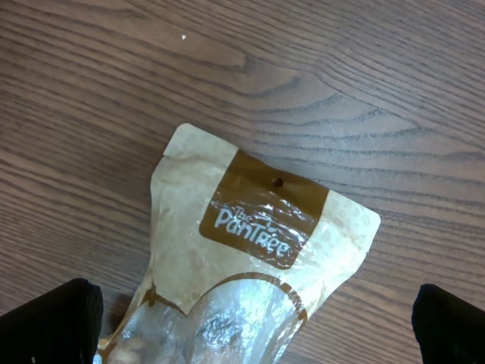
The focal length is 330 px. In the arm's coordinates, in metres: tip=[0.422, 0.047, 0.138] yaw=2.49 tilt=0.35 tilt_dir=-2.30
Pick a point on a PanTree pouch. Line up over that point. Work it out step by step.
PanTree pouch: at (261, 238)
Where the gripper would land: (248, 216)
Gap right in the image ~ 0.009 m
Gap up in the image ~ -0.015 m
Image right, in the arm's axes = (cos(yaw), sin(yaw)) = (cos(2.49), sin(2.49)) = (-0.795, 0.606)
Image up, in the arm's axes = (-sin(yaw), cos(yaw)) = (-0.606, -0.795)
Move = gap right * image right + gap up * image up = 0.009 * (-0.795, 0.606) + (-0.015) * (-0.606, -0.795) = (0.002, 0.017) m
Goal = tip + move = (0.422, 0.047) + (0.002, 0.017) = (0.424, 0.064) m
Length of the move = sqrt(0.002**2 + 0.017**2) = 0.017 m
Lined up to begin with (within 0.02 m)? 0.017 < 0.02, so yes
